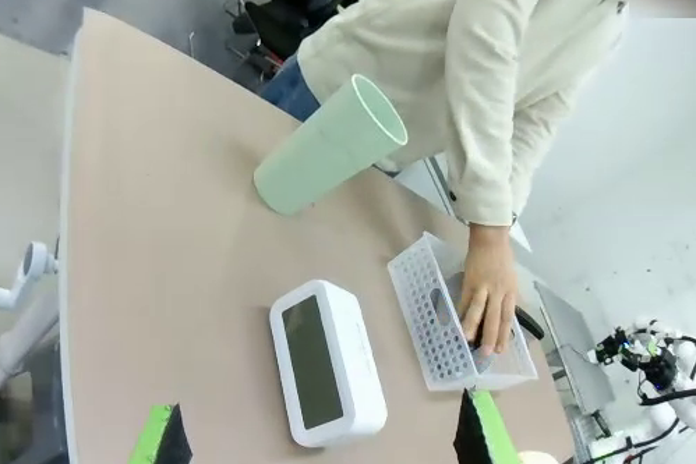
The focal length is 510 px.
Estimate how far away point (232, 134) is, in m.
0.579
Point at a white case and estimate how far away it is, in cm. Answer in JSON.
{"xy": [364, 413], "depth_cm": 37.9}
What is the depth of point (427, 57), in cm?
71.5
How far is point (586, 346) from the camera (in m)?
2.220
